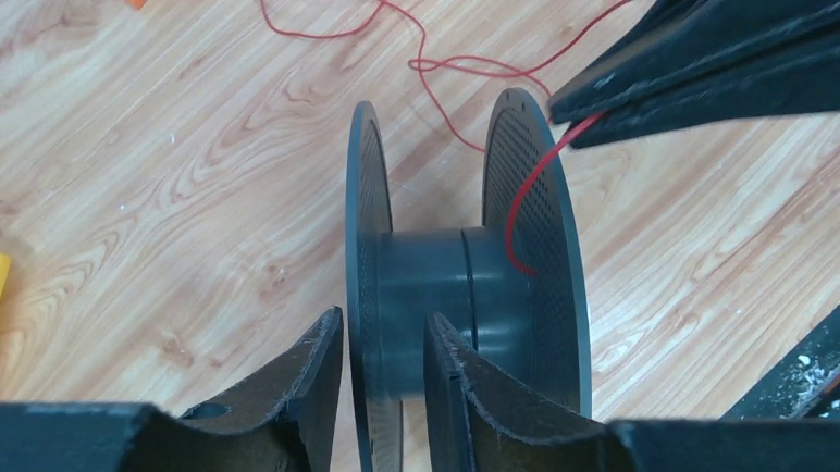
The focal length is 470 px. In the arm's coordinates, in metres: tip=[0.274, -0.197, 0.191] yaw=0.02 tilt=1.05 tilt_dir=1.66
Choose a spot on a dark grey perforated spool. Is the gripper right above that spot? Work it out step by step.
Dark grey perforated spool: pixel (421, 272)
Going straight down, the gripper lands at: (388, 322)
Gap right in the picture ≈ 0.011 m
Gap up in the picture ≈ 0.018 m
Picture right, in the arm's axes = (cos(yaw), sin(yaw)) = (cos(0.02), sin(0.02)) = (1.000, 0.020)
Picture up, in the arm's axes = (-sin(yaw), cos(yaw)) = (-0.020, 1.000)
Move = gap right · picture right + gap up · picture up = 0.011 · (1.000, 0.020) + 0.018 · (-0.020, 1.000) = (0.011, 0.018) m
New position = tip + move = (0.274, -0.197) + (0.011, 0.018) = (0.285, -0.179) m
Length of the move = √(0.011² + 0.018²) = 0.021 m
Lined up (within 0.02 m)? 0.021 ≥ 0.02, so no
